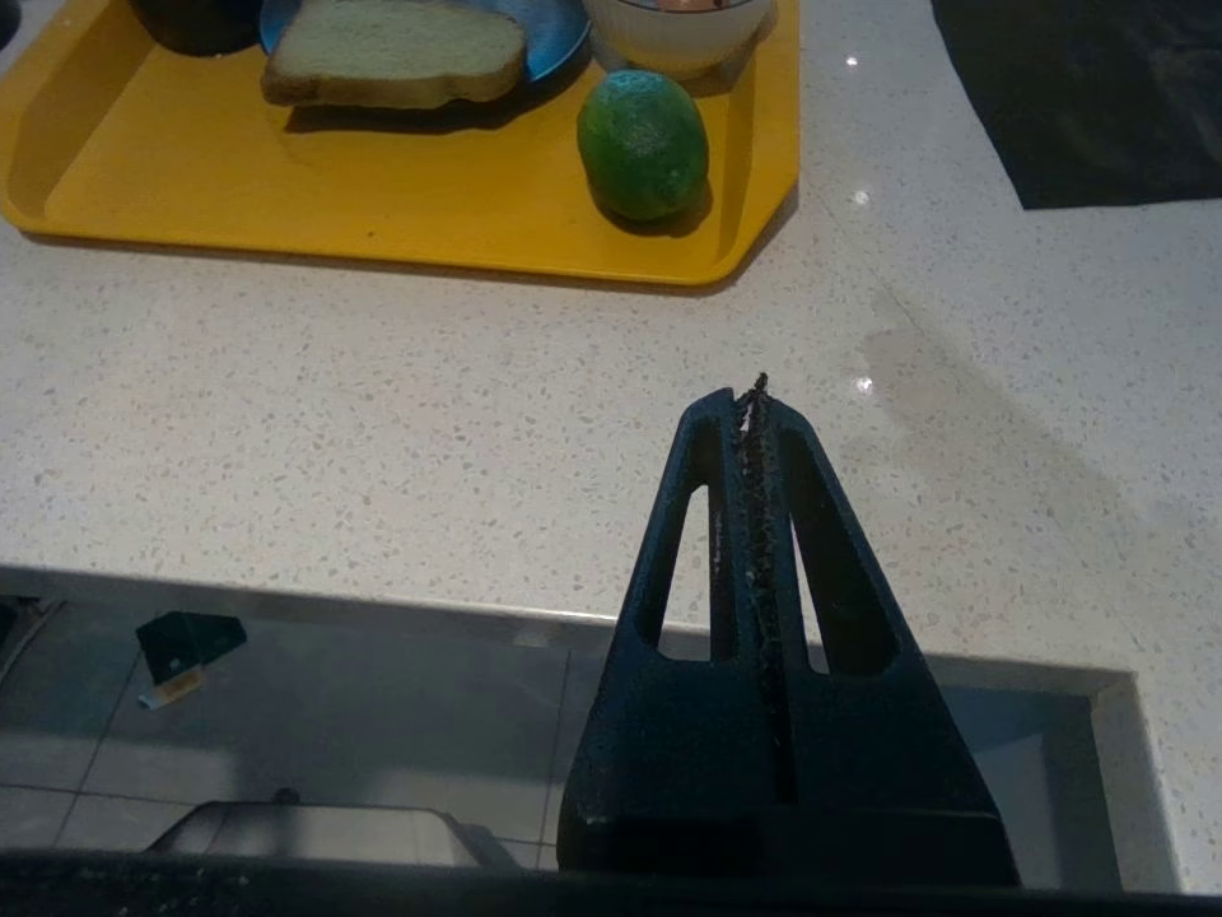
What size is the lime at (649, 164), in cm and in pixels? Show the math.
Physical span ≈ 7.0 cm
Endpoints: (620, 71), (666, 216)
Apparent span = √((666 − 620)² + (216 − 71)²) = 152 px
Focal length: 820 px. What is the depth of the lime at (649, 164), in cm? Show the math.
Distance = focal length × physical span ÷ apparent span = 820 × 7.0 ÷ 152 = 37.8 cm
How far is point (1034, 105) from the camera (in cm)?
50.1
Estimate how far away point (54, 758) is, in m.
1.13
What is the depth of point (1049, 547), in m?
0.35
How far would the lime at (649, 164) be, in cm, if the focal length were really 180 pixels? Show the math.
Distance = focal length × physical span ÷ apparent span = 180 × 7.0 ÷ 152 = 8.3 cm
